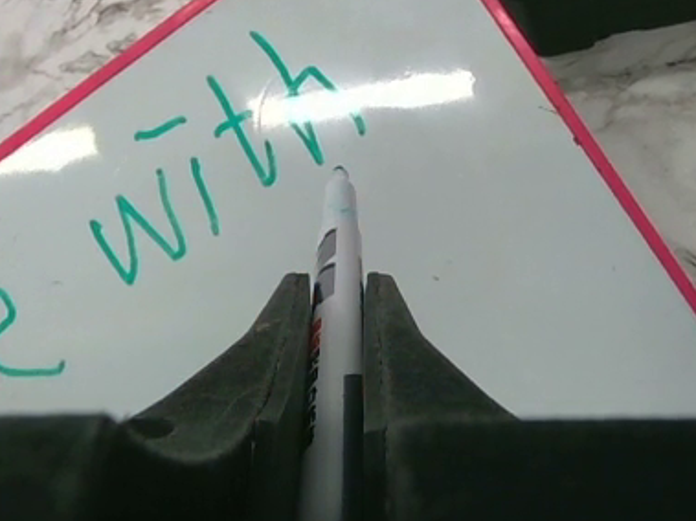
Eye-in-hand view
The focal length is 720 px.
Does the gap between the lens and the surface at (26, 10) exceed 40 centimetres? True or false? True.
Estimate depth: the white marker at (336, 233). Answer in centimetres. 15.9
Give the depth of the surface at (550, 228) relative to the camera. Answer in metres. 0.294
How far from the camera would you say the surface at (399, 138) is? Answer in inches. 11.4
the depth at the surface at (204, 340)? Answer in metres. 0.307
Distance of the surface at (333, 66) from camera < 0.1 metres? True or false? False.
